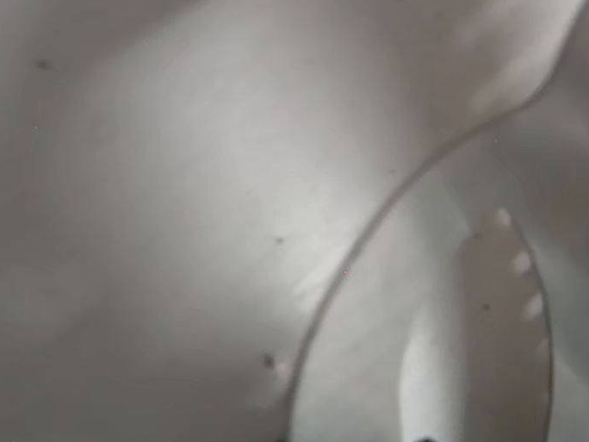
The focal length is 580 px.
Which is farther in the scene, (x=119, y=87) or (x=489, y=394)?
(x=489, y=394)

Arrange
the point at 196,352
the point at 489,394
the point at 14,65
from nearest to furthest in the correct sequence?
1. the point at 14,65
2. the point at 196,352
3. the point at 489,394

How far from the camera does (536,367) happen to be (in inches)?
4.94

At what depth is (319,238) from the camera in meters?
0.096

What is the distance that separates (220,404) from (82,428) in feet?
0.066

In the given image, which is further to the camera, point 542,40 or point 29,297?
point 542,40

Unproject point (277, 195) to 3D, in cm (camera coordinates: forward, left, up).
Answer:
(9.1, 0.2, 0.4)

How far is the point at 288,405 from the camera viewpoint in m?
0.104

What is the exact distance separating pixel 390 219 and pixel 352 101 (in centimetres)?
2.1

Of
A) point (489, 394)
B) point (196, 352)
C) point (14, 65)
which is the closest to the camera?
point (14, 65)

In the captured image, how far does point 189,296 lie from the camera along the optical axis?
90mm

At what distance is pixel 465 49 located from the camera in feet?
0.313

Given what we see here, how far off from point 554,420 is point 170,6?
0.381ft

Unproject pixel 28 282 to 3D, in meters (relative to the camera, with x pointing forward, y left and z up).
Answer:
(0.081, 0.034, -0.007)

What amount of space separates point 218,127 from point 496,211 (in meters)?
0.056

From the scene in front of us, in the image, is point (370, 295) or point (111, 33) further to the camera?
point (370, 295)

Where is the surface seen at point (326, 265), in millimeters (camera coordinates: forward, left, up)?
(98, -6, -6)

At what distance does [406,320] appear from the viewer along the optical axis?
0.352ft

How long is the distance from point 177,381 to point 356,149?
0.140 feet

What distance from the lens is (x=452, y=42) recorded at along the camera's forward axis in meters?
0.094

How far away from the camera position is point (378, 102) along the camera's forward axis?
92 mm

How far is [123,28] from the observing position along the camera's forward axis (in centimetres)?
7.4
